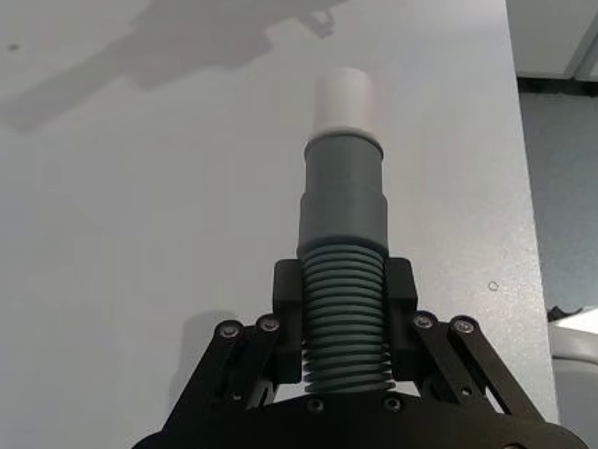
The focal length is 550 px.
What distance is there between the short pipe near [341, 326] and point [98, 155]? 19.1 cm
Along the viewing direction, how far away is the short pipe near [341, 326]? 15.2 cm
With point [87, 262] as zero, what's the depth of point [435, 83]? 9.2 cm
